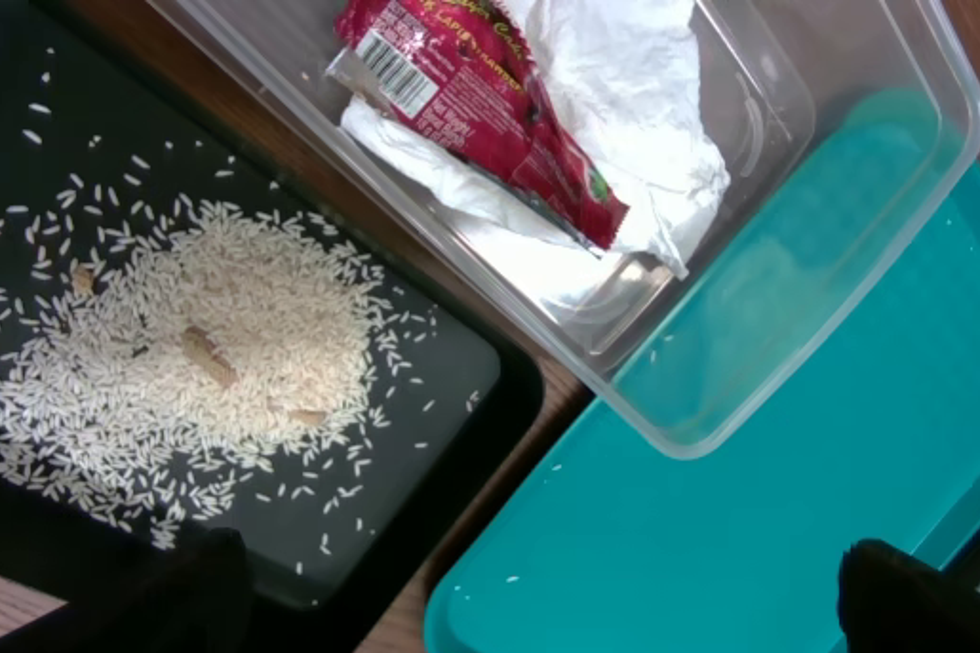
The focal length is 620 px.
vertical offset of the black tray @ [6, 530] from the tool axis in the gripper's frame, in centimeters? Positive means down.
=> +11.0
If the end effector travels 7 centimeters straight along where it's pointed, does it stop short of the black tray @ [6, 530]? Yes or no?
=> Yes.
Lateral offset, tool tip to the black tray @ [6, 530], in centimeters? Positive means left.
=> +22.6
